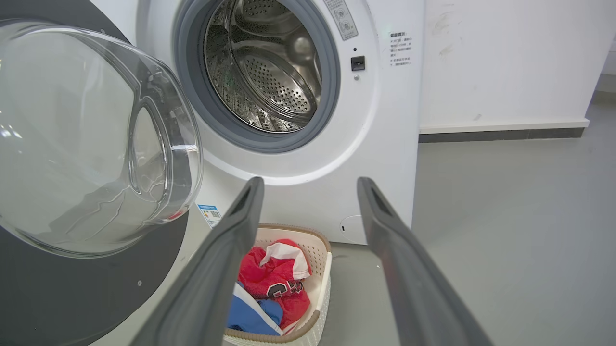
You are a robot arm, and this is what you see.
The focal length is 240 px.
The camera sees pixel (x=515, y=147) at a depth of 34.7 inches.
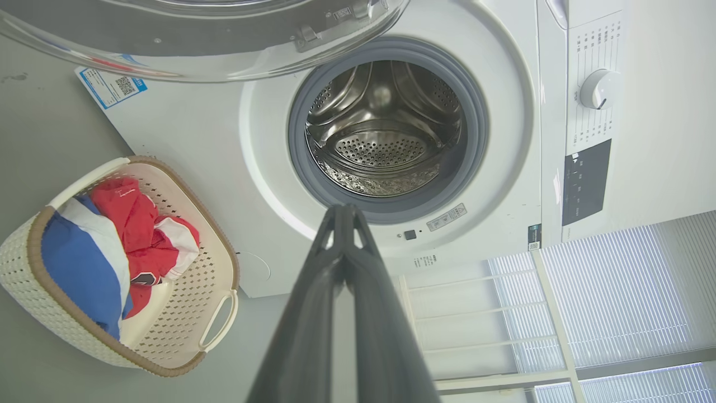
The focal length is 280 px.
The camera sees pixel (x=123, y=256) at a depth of 14.0 inches.
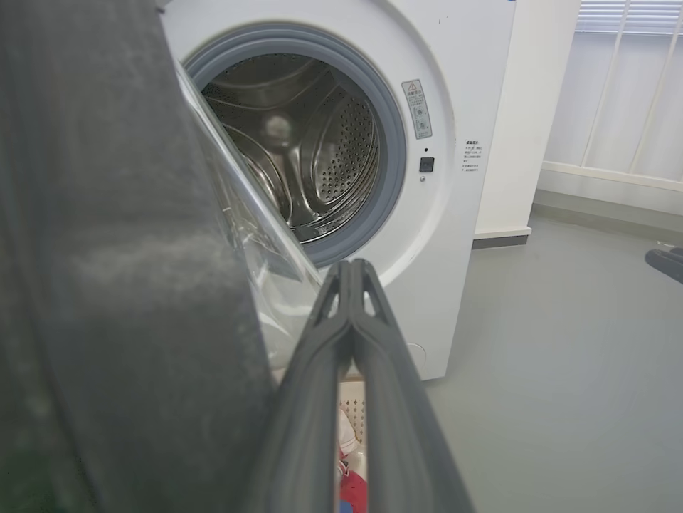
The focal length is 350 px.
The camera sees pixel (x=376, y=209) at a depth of 21.5 inches.
